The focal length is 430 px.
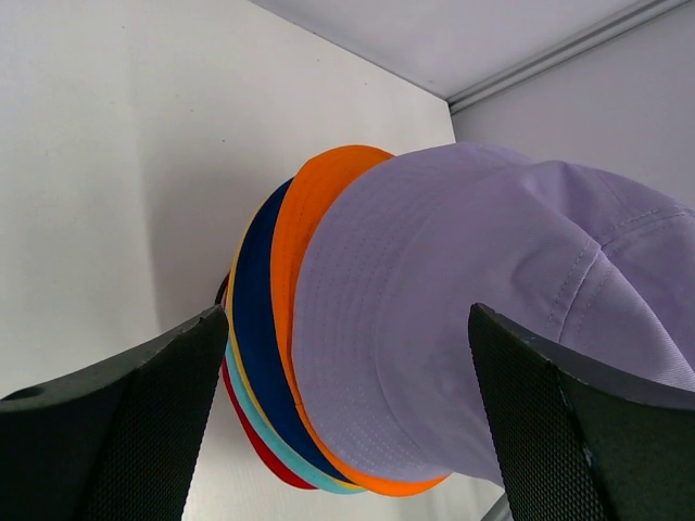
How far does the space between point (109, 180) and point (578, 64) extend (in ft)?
2.53

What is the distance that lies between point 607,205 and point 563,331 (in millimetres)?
68

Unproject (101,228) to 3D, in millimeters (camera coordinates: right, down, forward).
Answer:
(-187, -27, 314)

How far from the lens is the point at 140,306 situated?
0.32m

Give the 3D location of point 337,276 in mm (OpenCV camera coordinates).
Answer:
(-8, 7, 234)

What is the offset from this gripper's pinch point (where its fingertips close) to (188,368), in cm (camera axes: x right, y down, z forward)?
(-4.1, 1.0, -3.7)

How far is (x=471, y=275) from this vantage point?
7.35 inches

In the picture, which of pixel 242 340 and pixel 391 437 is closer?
pixel 391 437

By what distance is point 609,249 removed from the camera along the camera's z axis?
183mm

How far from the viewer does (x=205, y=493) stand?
0.33m

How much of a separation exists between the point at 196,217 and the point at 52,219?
0.11 metres

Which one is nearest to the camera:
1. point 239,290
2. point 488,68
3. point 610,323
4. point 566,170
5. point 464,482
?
point 610,323

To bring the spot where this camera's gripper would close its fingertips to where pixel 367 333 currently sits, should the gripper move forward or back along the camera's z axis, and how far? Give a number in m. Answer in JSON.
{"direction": "forward", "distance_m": 0.073}

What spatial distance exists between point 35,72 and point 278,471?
1.089 ft

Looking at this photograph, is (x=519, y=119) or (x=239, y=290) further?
(x=519, y=119)

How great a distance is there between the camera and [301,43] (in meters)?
0.53

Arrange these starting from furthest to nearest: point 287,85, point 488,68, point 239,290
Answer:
point 488,68 > point 287,85 > point 239,290

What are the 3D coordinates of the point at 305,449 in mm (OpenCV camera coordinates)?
(-28, 114, 258)

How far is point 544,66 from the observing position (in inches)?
29.87

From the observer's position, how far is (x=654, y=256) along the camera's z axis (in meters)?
0.18

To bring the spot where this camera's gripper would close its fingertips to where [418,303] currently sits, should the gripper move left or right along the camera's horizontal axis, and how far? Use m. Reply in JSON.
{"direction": "right", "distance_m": 0.033}

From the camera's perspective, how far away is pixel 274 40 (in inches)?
19.36

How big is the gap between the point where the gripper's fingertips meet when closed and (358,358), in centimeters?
8.2

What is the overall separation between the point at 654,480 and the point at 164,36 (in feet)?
1.49

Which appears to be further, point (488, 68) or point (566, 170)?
point (488, 68)

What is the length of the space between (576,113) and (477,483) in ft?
2.11

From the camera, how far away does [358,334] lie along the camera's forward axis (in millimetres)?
225
